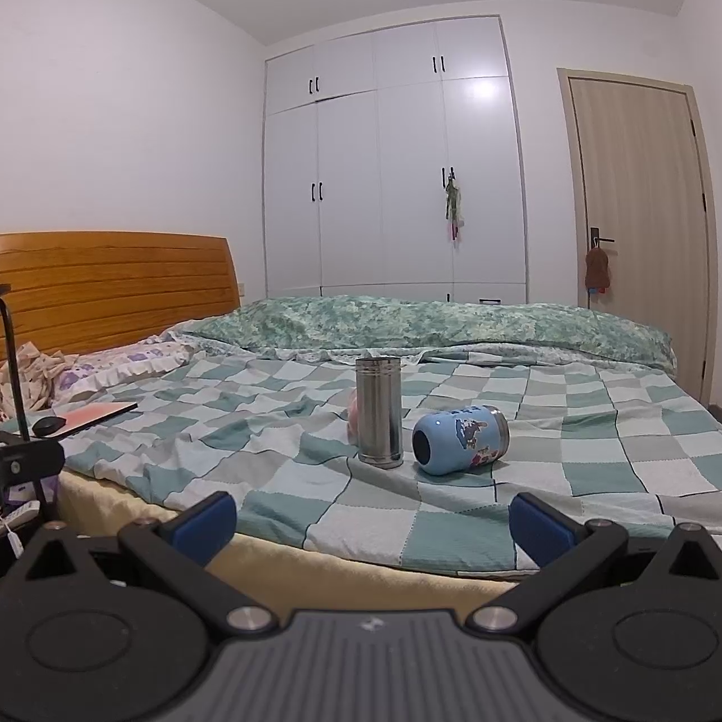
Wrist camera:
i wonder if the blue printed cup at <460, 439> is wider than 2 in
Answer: Yes.
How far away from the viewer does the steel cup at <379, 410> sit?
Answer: 22.0 in.
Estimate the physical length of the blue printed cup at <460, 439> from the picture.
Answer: 5.1 in.
